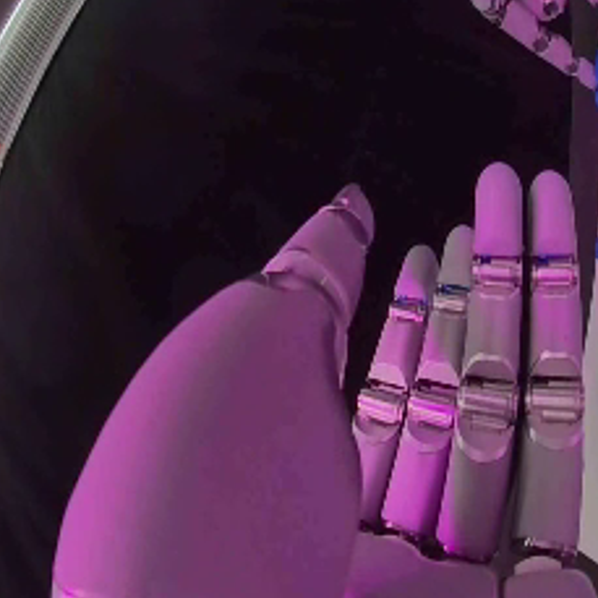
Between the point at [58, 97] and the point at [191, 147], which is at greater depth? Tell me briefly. The point at [58, 97].
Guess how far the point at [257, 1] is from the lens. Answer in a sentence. The point at [257, 1] sits about 78.2 centimetres away.
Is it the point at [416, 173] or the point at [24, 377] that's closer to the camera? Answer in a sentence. The nearer one is the point at [416, 173].
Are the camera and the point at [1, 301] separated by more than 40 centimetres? yes
